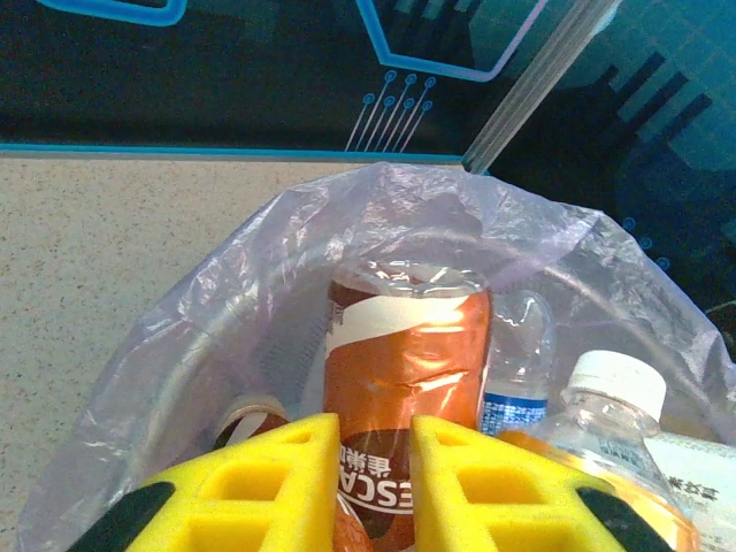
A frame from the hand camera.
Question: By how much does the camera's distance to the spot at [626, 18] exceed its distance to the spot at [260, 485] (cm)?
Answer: 54.2 centimetres

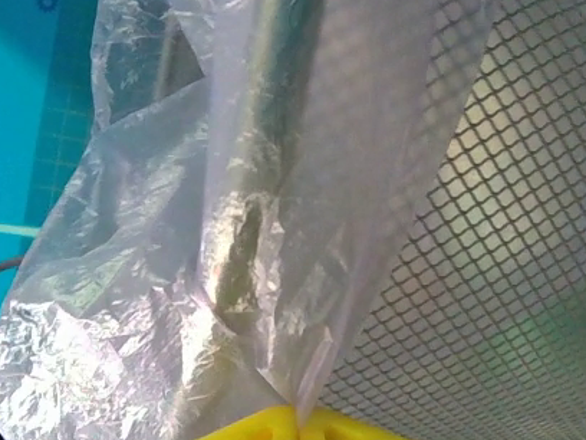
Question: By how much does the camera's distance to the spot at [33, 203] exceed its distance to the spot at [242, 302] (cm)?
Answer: 68.3 centimetres

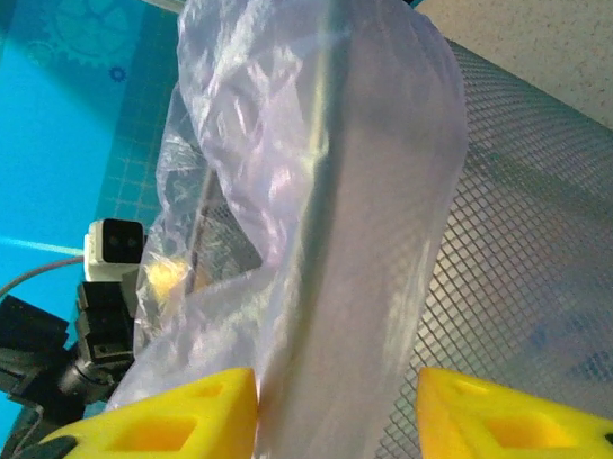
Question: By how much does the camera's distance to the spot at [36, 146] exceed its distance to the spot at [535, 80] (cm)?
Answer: 34.7 centimetres

